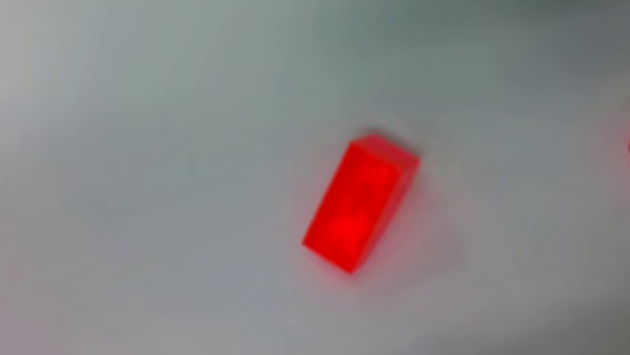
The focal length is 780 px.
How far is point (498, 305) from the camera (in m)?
0.201
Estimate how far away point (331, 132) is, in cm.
22.6
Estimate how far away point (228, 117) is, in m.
0.231
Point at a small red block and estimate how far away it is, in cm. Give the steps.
Position in the image: (375, 172)
Opposite edges: (328, 261), (390, 142)
Apparent size = √((390 − 328)² + (261 − 142)²) = 134 px
True size ≈ 3.7 cm
Distance from the camera = focal length × true size ÷ apparent size = 780 × 3.7 ÷ 134 = 21.5 cm
